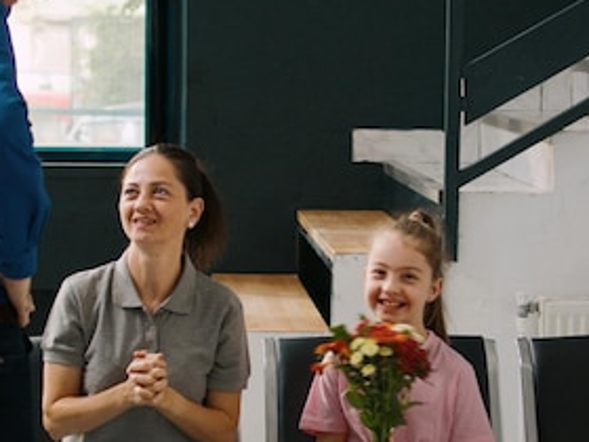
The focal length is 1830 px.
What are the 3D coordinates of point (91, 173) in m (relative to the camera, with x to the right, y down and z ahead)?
(-0.71, -0.17, 6.41)

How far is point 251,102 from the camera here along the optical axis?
6320mm

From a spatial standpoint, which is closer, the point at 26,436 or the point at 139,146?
the point at 26,436

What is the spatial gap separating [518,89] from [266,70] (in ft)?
3.67

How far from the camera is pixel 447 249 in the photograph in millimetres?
5131

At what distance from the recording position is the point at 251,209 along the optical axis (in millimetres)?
6361

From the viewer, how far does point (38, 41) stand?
650 cm

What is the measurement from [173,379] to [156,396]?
0.14 meters

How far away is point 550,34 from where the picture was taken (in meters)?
5.65

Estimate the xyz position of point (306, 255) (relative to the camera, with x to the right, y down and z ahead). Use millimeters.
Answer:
(39, 118, 6221)

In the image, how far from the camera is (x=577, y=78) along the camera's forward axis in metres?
6.41

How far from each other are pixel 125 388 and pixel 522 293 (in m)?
1.94

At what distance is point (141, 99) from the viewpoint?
6.53 metres

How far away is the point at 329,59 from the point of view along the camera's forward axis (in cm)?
634

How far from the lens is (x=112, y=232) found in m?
6.41

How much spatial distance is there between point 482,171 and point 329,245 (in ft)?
1.61

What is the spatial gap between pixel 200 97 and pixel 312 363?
8.61ft

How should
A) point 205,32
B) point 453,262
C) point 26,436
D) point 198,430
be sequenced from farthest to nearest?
1. point 205,32
2. point 453,262
3. point 198,430
4. point 26,436

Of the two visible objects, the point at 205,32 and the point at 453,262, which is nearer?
the point at 453,262

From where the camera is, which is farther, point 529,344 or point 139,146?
point 139,146

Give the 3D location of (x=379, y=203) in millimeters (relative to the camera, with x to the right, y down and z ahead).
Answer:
(297, -63, 6390)

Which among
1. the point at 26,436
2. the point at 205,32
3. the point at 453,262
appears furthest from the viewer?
the point at 205,32

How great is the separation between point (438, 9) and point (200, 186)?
2674 millimetres
